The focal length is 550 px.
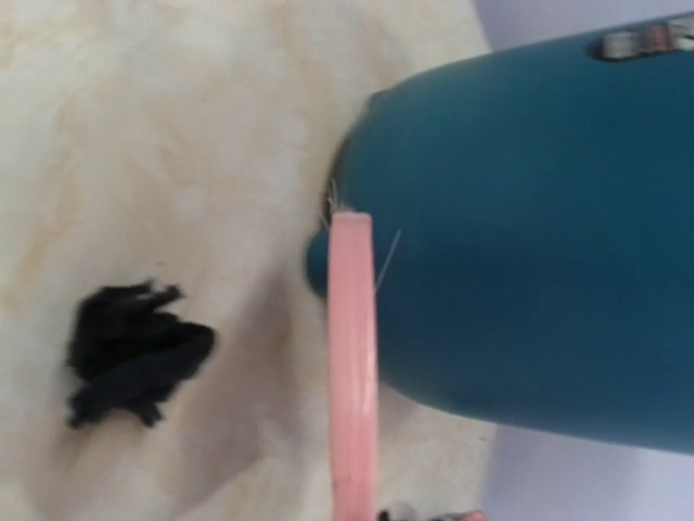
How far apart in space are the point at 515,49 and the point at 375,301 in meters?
0.14

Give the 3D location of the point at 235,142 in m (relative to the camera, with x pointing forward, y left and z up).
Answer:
(0.243, 0.047, 0.053)

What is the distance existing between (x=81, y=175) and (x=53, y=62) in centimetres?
4.0

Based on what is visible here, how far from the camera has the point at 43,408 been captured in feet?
0.54

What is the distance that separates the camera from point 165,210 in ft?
0.69

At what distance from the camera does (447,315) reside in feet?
0.78

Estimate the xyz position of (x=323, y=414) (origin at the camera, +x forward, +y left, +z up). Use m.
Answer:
(0.296, 0.010, -0.083)

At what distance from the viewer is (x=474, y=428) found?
1.632ft

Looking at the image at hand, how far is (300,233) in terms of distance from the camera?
0.28 m

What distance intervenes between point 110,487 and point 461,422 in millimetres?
348

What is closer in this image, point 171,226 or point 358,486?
point 358,486

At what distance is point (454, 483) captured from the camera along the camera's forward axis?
459mm

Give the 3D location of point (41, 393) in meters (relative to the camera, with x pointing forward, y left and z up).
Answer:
(0.164, 0.097, -0.043)

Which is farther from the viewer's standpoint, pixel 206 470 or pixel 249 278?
pixel 249 278

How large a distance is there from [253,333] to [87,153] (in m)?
0.11

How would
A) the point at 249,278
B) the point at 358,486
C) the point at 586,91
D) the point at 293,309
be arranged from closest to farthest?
the point at 358,486
the point at 586,91
the point at 249,278
the point at 293,309

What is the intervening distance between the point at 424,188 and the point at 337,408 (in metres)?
0.15

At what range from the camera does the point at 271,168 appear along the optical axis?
263mm

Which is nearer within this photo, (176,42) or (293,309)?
(176,42)

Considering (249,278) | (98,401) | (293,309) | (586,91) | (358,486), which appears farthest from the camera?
(293,309)

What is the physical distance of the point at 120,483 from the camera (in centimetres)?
18.7

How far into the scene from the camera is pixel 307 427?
283 millimetres

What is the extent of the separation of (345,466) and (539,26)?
0.57 meters
